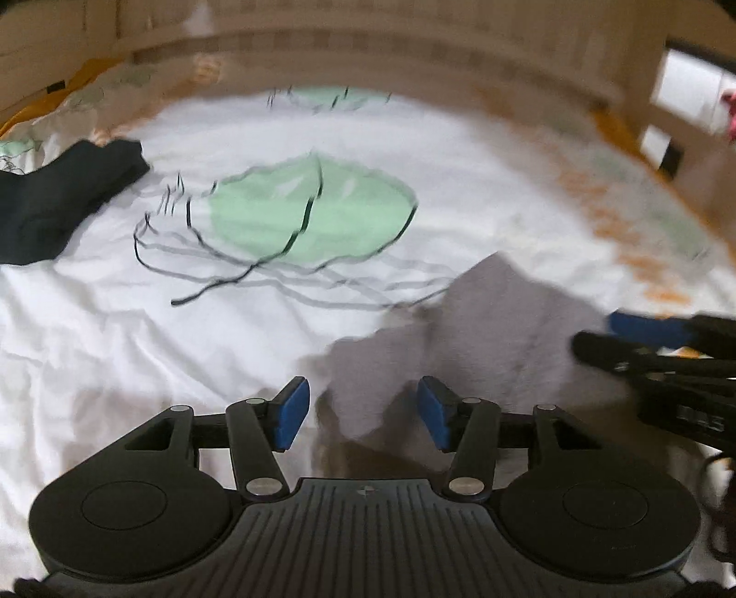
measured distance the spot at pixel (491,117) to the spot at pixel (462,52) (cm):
38.1
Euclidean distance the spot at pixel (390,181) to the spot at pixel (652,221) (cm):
46.8
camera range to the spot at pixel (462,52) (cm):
80.5
